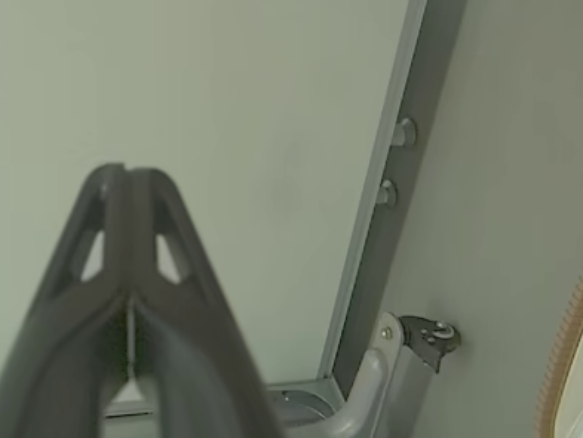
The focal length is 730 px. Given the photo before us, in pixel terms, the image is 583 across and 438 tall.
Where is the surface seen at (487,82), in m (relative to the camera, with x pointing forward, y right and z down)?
(0.814, 0.197, -0.143)

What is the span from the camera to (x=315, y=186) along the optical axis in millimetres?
895

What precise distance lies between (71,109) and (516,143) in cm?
44.2

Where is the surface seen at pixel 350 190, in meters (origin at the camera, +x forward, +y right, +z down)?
(0.915, 0.067, -0.035)

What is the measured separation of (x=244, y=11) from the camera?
2.386ft

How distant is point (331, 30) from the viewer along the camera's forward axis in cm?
77.4

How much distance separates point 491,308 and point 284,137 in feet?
0.906

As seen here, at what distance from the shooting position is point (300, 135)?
844 mm

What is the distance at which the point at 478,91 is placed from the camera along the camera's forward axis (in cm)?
83.0

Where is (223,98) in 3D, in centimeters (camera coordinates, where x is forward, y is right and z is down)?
(78.3, -7.1, -12.8)

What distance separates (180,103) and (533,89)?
338 mm

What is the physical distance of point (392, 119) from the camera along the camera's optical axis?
0.868 meters

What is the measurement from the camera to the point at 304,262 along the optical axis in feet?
3.165

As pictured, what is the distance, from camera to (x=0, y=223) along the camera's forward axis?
78.1 cm

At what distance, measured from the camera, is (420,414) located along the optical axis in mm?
1010
